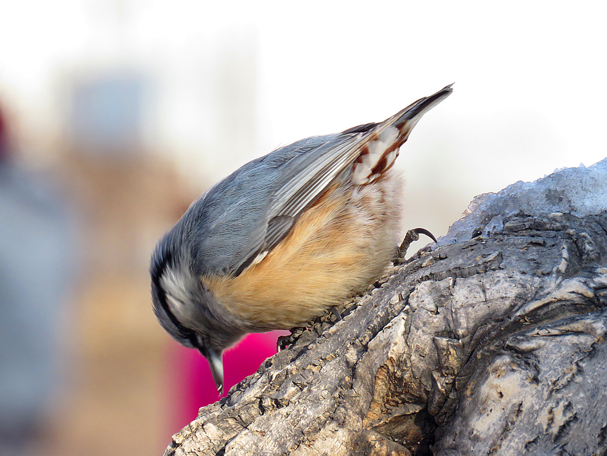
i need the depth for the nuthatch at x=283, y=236 approximately 185 millimeters
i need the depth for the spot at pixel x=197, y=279 approximately 193 millimeters
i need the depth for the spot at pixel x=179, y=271 approximately 200 millimeters
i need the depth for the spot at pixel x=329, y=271 approximately 180 millimeters
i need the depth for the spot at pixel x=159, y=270 approximately 208 millimeters
